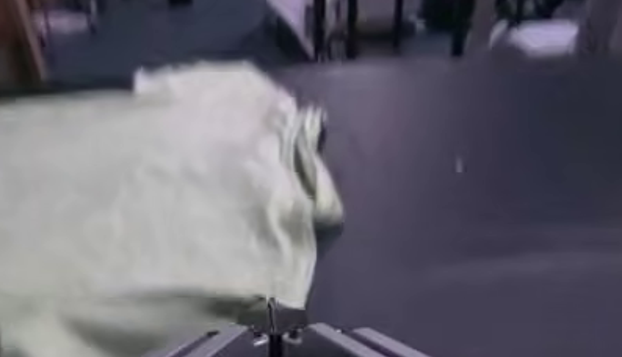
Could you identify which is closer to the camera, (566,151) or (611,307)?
(611,307)

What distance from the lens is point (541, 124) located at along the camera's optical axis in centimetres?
62.5

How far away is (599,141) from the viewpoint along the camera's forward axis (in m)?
0.576

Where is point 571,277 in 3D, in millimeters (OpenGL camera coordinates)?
(179, -69, -380)

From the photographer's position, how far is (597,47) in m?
1.360

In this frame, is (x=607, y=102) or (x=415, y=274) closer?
(x=415, y=274)

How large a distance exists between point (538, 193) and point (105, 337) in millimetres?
385

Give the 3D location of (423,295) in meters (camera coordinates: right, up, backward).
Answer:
(0.077, -0.081, -0.369)

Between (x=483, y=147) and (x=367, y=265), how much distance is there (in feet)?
0.804

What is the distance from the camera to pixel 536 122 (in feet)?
2.068

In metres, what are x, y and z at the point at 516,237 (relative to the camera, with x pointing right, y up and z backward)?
(0.160, -0.047, -0.428)

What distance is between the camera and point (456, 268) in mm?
395

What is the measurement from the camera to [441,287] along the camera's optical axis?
0.376 m

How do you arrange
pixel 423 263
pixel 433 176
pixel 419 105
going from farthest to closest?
pixel 419 105 > pixel 433 176 > pixel 423 263

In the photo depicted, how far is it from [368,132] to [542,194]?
216 millimetres

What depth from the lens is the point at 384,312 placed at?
1.163ft

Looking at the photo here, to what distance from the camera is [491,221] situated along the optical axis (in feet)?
1.479

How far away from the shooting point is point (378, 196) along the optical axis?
0.499m

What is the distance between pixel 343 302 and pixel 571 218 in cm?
21.3

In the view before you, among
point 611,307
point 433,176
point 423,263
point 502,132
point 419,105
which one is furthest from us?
point 419,105

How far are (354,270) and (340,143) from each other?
9.59 inches

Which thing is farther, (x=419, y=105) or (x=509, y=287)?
(x=419, y=105)

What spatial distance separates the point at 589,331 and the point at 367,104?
0.438 m
